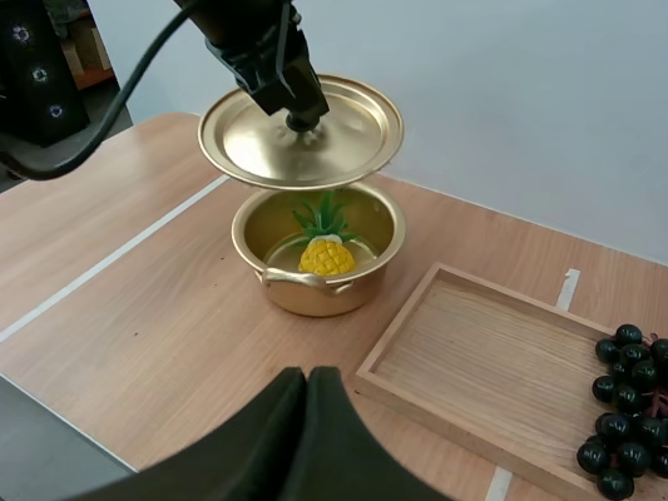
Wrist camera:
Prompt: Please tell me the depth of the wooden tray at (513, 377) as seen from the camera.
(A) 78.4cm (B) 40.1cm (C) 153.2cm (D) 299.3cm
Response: (B) 40.1cm

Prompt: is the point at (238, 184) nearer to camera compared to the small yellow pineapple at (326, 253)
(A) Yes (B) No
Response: (B) No

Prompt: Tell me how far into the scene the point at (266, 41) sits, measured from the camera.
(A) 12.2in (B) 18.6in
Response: (A) 12.2in

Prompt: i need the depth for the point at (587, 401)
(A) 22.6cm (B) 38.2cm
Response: (B) 38.2cm

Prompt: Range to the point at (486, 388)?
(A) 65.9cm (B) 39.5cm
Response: (B) 39.5cm

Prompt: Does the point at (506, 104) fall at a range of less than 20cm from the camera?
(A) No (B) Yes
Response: (A) No

